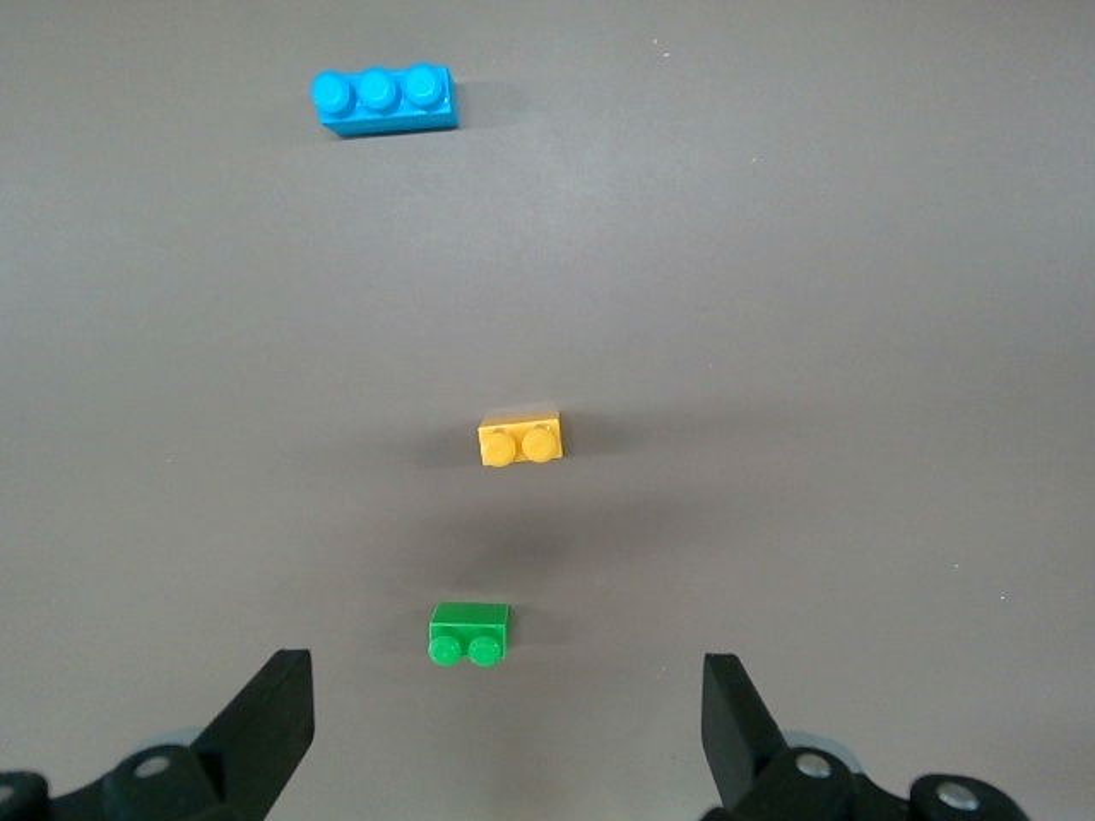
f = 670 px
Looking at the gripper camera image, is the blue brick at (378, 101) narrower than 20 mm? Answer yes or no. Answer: no
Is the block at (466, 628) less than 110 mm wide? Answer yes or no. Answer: yes
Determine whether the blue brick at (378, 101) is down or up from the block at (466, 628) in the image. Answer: up
